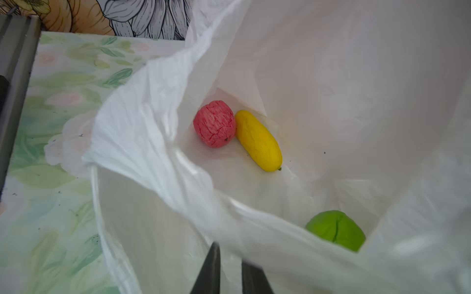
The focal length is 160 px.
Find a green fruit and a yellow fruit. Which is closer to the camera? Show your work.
Green fruit: at (331, 225), depth ≈ 20.9 cm
Yellow fruit: at (254, 136), depth ≈ 27.3 cm
Depths: 20.9 < 27.3
Closer to the camera: green fruit
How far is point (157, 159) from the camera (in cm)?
6.0
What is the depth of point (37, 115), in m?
0.246
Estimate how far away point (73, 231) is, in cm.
18.3
